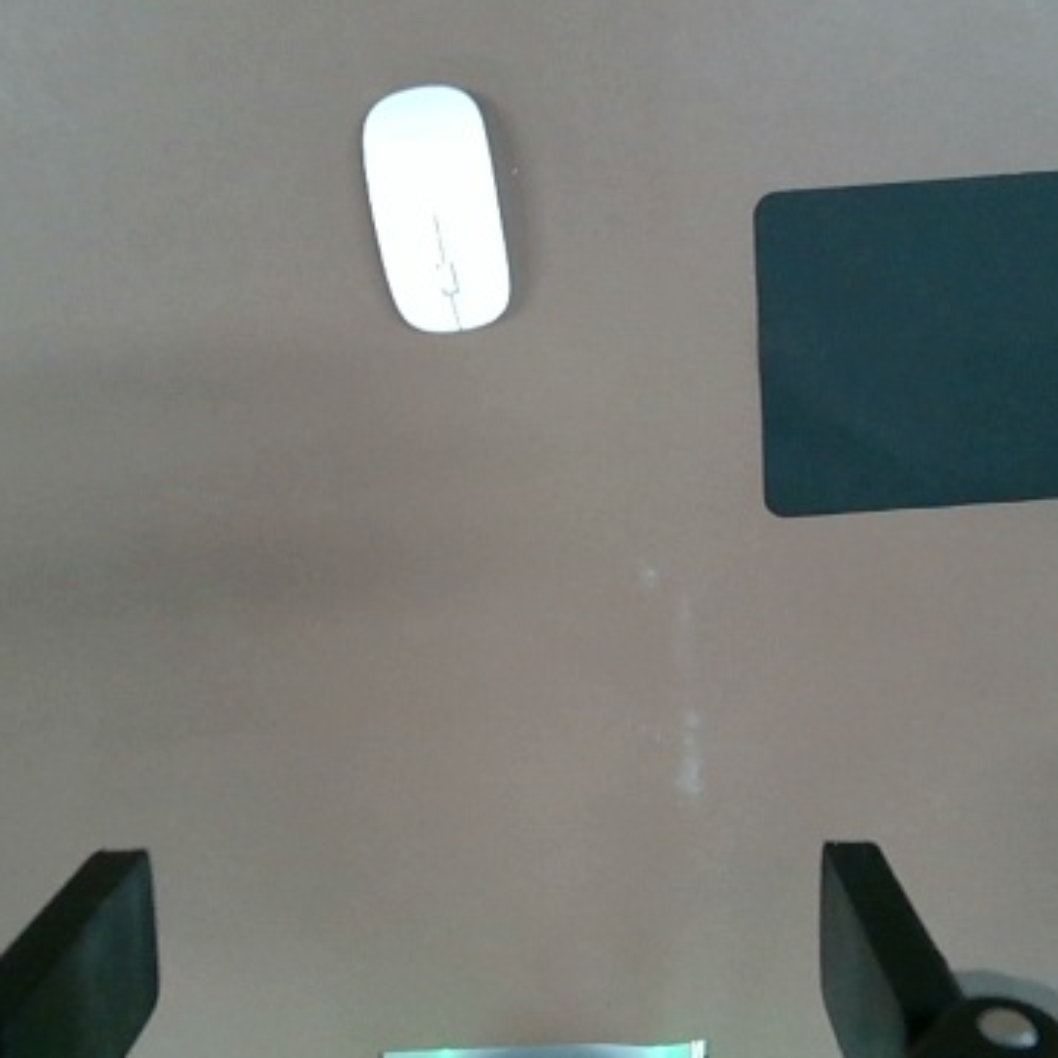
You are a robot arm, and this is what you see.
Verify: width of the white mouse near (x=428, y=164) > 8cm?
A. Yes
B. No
B.
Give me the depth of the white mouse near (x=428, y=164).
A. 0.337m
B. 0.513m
B.
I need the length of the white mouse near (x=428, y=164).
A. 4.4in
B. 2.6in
A.
